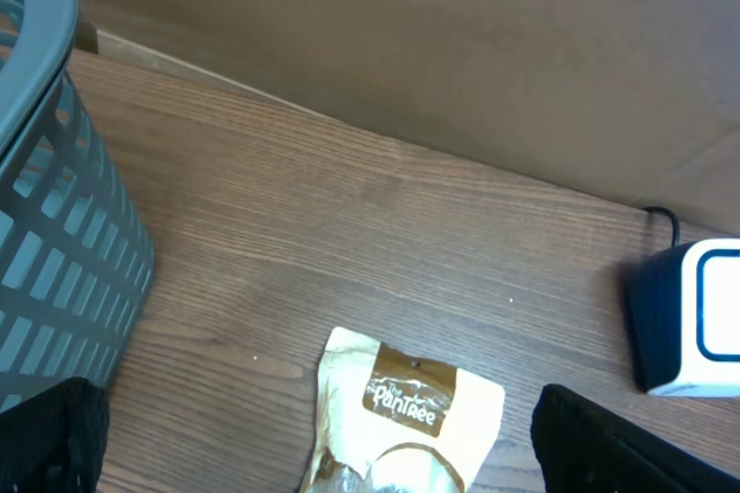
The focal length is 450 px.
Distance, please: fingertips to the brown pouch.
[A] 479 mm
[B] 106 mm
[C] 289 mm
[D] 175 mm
C
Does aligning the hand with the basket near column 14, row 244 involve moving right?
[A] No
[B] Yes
A
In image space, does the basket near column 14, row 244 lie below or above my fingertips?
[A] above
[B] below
A
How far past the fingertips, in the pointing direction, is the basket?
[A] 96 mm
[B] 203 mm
A
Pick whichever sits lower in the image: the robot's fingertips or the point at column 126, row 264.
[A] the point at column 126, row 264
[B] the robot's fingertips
B
